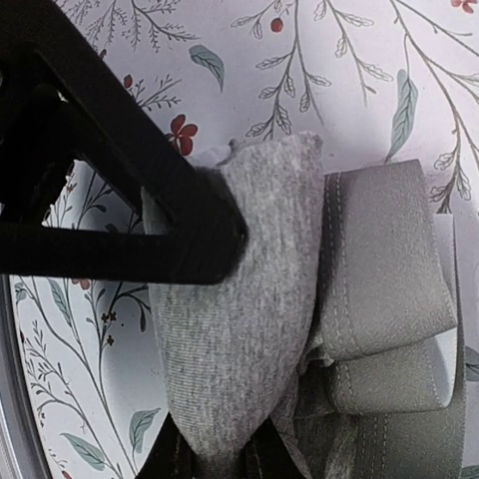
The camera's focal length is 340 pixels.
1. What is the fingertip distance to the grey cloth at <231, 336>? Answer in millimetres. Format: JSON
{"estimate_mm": 40}
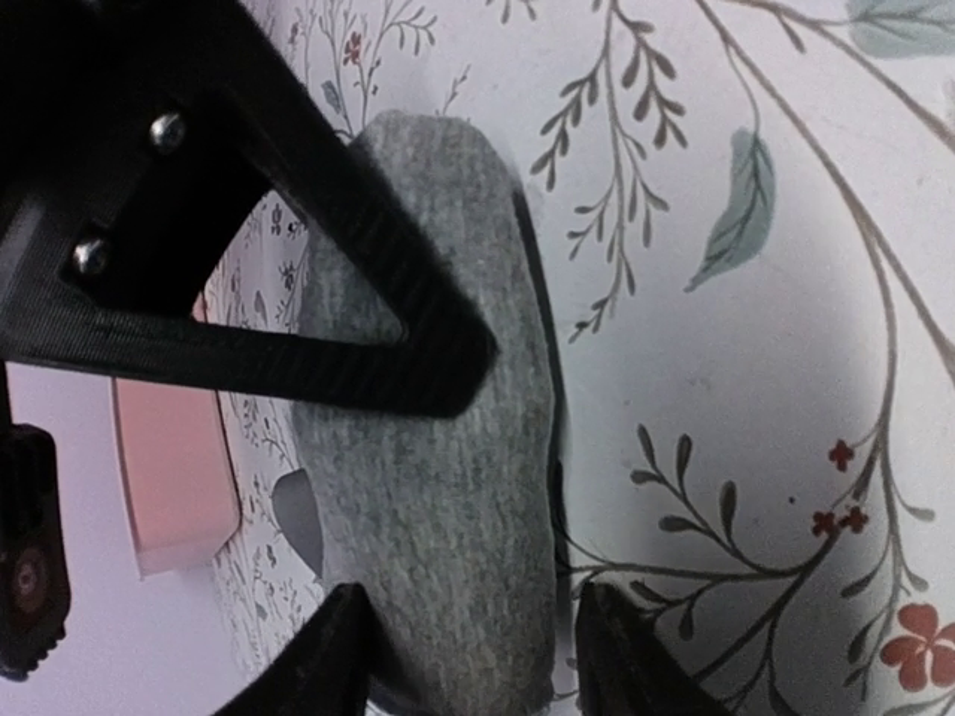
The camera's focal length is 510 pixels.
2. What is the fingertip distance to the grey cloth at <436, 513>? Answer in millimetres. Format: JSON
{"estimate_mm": 29}
